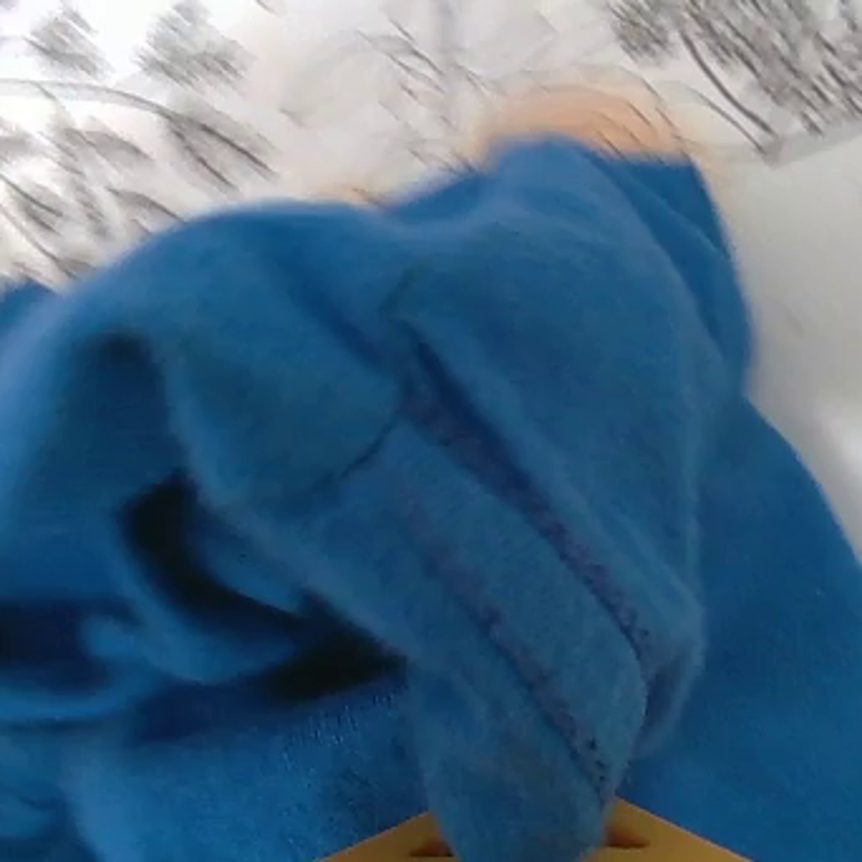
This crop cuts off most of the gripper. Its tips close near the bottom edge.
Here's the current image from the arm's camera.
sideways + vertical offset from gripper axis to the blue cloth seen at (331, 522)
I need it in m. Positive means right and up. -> [-0.014, 0.037]
